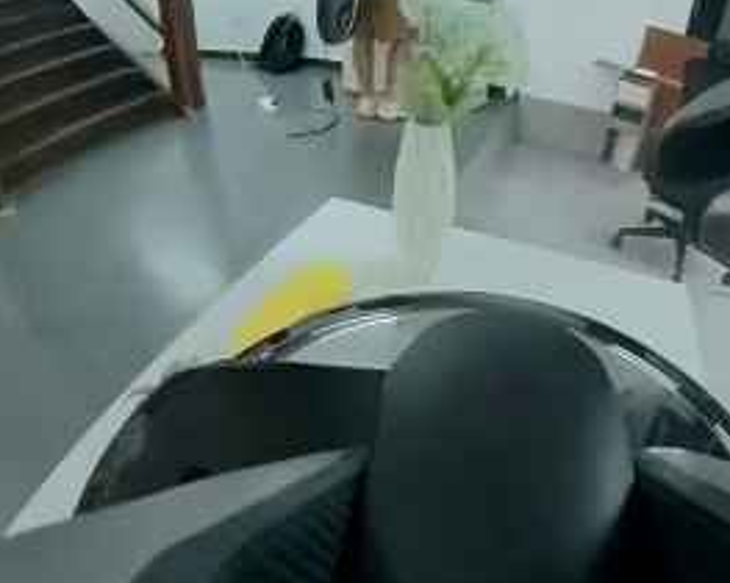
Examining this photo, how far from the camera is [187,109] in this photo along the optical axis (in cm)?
252.2

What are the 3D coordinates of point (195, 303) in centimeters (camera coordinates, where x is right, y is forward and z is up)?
(-54.0, 137.4, -4.4)

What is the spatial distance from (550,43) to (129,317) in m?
2.812

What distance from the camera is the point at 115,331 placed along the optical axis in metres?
1.292

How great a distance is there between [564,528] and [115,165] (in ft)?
8.157

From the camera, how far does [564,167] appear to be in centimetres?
236.9

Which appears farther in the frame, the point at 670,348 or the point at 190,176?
the point at 190,176

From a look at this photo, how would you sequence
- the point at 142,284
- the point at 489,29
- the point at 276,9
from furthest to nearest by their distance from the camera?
the point at 276,9 → the point at 142,284 → the point at 489,29

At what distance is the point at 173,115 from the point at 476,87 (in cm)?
269.0

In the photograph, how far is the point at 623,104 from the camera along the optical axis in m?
2.010

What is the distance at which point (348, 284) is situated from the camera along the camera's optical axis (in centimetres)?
55.4

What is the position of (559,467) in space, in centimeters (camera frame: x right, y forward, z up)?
(4.1, 8.4, -4.1)

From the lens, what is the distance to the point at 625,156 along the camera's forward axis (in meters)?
2.228

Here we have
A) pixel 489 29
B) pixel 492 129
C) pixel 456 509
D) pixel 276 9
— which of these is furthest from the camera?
pixel 276 9

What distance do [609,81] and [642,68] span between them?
0.256 meters

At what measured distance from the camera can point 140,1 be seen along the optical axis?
233.7 cm

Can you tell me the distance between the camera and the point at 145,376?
0.459 metres

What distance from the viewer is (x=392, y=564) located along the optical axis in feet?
0.277

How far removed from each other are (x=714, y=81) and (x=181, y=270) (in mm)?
2419

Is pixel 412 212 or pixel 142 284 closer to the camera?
pixel 412 212

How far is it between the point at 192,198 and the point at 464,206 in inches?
49.55

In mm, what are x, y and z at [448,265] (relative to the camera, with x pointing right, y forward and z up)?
(114, 575, 36)

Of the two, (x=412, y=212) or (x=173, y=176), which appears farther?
(x=173, y=176)
